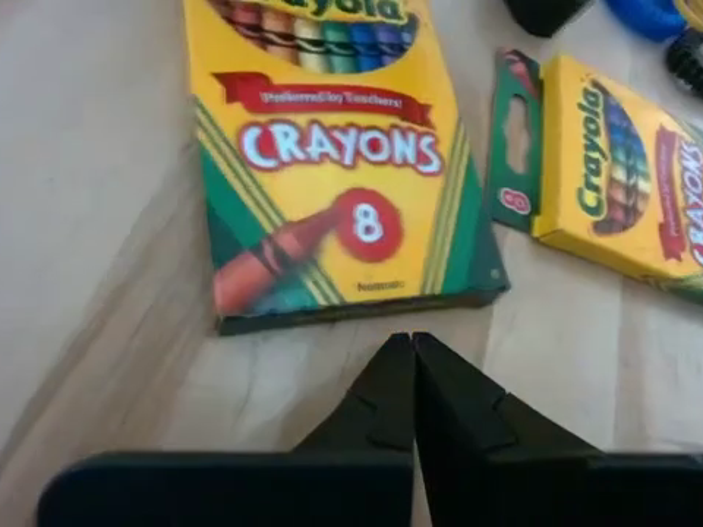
**Who is nearer to the camera, the point at <51, 363> or the point at <658, 436>? Answer in JSON.**
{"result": "point at <51, 363>"}

**How far does the point at <456, 347> lie from the point of view of this shot (inches)? Answer in JSON.**
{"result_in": 4.8}

**The point at <438, 177>: less than 10 inches from camera? Answer in JSON.**
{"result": true}

